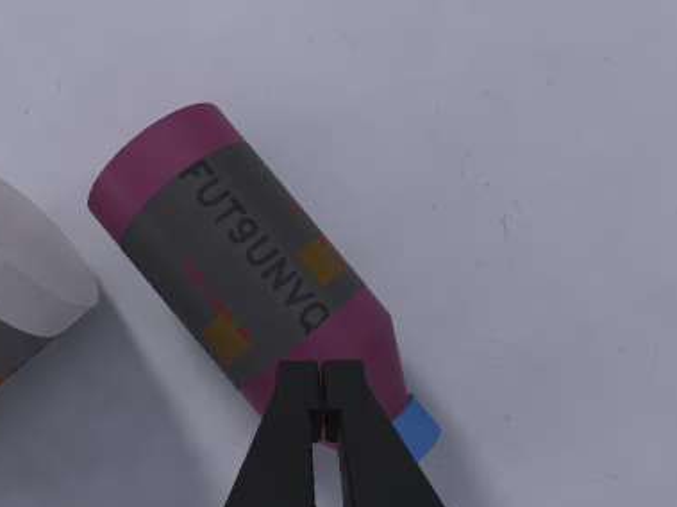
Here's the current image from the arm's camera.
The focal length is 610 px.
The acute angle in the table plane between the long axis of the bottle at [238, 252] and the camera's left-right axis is 50°.
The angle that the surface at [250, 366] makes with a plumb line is 55°.
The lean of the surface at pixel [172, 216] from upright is 81°.
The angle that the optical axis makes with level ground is 86°.
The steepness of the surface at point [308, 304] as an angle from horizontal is 22°.
